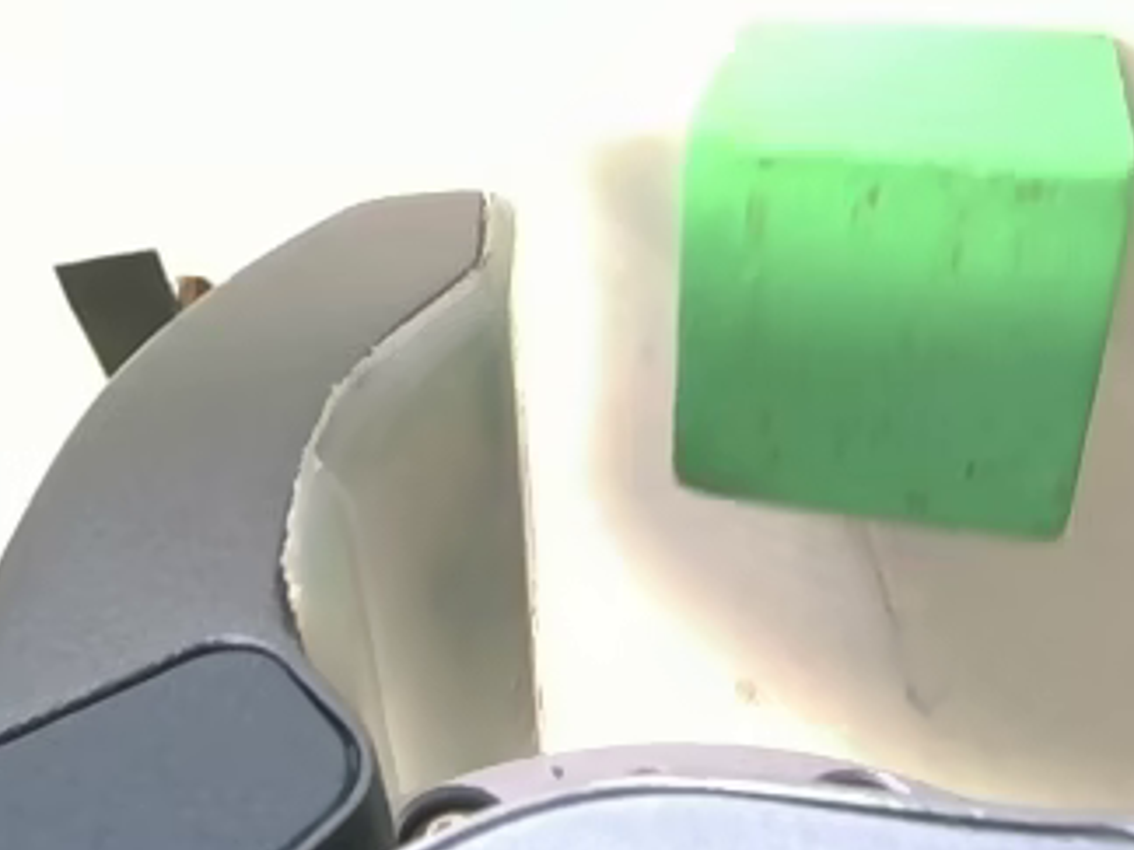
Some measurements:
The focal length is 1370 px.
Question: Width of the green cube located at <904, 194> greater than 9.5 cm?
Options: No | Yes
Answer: No

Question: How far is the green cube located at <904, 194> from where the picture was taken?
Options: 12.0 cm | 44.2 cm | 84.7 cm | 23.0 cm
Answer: 12.0 cm

